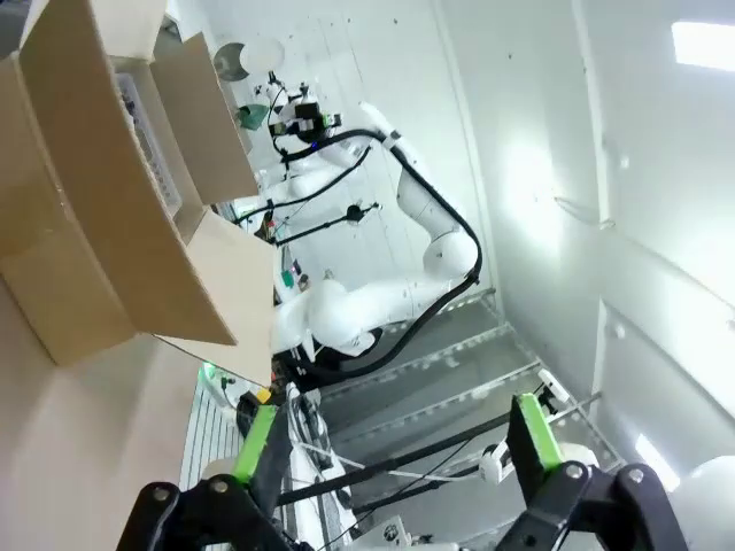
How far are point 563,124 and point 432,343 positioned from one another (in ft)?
8.400

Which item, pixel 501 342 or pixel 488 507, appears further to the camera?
pixel 501 342

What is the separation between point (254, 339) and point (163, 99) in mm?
381

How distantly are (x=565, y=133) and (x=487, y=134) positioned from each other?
1.009 meters

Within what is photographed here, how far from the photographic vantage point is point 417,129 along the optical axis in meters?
3.269

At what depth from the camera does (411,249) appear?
3715 millimetres

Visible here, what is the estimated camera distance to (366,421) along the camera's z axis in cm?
376.8

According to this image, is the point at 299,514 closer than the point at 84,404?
No

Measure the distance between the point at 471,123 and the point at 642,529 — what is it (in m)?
3.783

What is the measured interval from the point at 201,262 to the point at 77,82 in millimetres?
293

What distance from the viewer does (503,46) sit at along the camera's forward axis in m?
2.505

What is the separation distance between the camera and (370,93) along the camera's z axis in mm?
3041

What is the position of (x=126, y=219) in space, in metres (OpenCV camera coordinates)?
(-0.165, -0.051, 0.238)

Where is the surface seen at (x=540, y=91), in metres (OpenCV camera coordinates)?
(1.092, -1.365, 2.384)

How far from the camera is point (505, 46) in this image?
247.5cm

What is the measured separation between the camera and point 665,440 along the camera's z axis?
224.4cm

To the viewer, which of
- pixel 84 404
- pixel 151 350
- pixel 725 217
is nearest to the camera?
pixel 84 404

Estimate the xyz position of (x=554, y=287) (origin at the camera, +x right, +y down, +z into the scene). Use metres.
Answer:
(1.448, -0.073, 3.166)

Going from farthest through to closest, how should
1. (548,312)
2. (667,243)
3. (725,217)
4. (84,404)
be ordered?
1. (548,312)
2. (667,243)
3. (725,217)
4. (84,404)

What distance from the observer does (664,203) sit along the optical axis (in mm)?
1765

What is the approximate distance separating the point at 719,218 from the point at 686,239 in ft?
0.909

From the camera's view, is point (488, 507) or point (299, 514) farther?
point (488, 507)

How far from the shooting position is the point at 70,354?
0.952 feet
